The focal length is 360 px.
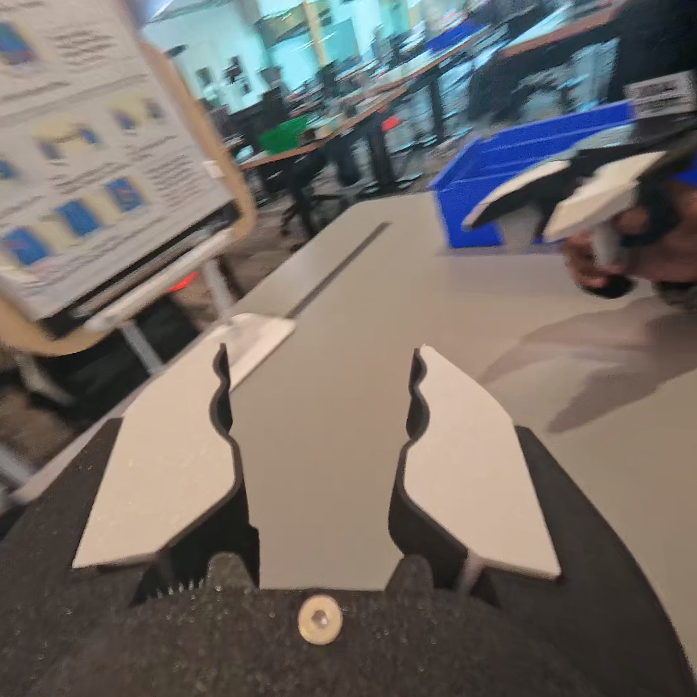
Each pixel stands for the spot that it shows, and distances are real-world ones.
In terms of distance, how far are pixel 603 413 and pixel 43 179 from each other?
547 millimetres

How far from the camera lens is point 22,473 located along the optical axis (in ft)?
3.860

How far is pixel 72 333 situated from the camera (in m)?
0.358

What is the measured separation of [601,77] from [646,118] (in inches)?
136.54

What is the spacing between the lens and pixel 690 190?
28.2 centimetres

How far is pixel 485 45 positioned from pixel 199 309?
391.4cm

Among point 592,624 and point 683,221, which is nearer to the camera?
point 592,624

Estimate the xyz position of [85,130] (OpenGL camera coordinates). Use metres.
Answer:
(-0.272, 0.222, -0.369)

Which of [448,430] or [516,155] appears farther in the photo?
[516,155]

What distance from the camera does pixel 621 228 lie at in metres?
0.267

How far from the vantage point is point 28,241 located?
1.087 ft

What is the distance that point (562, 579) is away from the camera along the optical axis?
0.059m

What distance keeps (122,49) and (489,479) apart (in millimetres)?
551

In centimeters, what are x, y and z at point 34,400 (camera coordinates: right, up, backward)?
(-107.2, -18.1, -114.0)

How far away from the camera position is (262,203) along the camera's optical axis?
15.662 ft

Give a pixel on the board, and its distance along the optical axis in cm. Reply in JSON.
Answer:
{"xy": [49, 130], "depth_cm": 34.6}

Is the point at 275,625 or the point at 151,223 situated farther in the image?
the point at 151,223

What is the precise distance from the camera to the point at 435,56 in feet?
11.404
